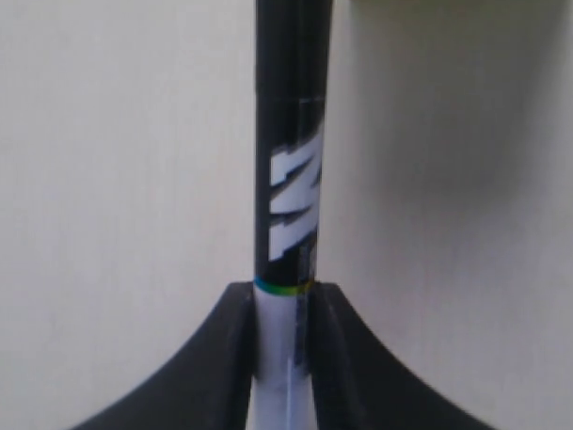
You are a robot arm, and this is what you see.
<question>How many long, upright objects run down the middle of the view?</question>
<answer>Just one</answer>
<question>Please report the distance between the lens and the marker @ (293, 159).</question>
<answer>roughly 8.6 centimeters</answer>
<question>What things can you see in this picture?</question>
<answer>A black and white marker and the dark fingers of a gripper.</answer>
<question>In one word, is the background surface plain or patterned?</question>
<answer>Plain</answer>
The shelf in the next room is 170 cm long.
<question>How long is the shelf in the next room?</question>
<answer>170 cm</answer>
